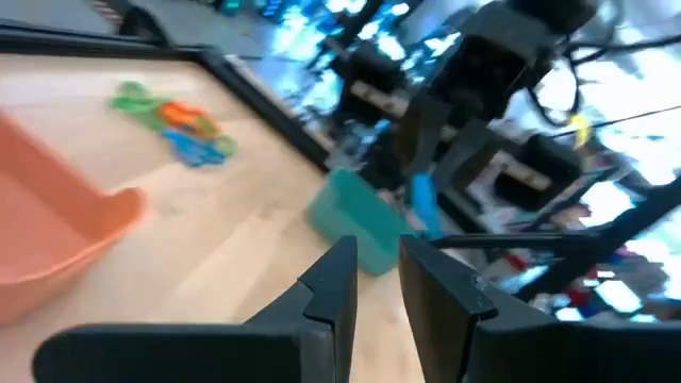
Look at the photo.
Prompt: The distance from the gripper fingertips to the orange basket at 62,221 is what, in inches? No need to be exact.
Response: 9

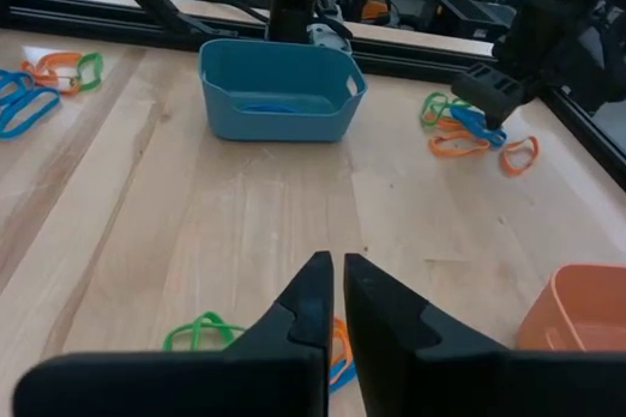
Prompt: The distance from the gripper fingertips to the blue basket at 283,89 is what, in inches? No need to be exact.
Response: 14

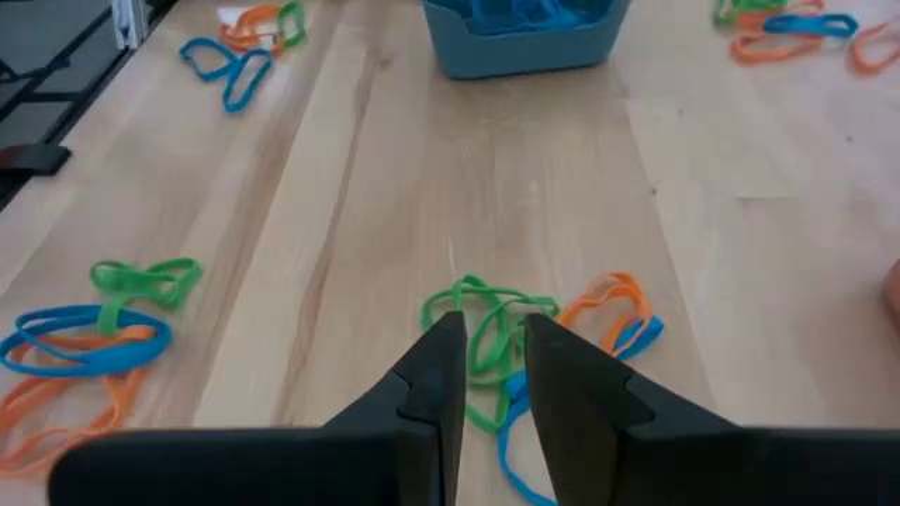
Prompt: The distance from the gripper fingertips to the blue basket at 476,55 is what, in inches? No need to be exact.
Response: 11

